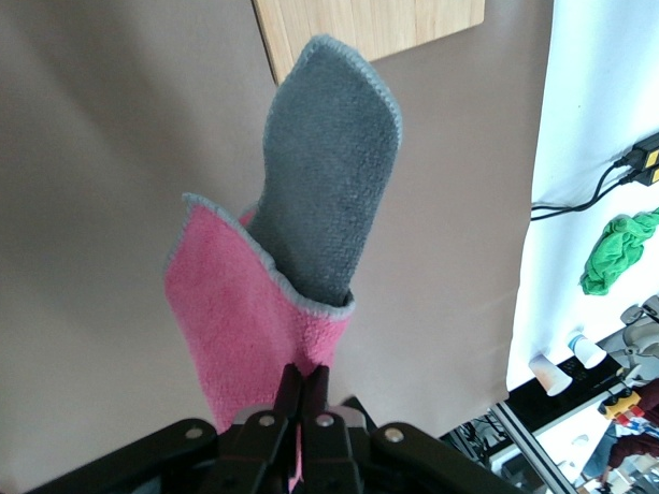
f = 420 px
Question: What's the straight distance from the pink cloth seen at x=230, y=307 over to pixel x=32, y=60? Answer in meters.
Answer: 0.298

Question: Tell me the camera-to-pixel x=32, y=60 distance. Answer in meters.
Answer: 0.331

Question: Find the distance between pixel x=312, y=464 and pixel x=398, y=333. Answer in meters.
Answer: 0.696

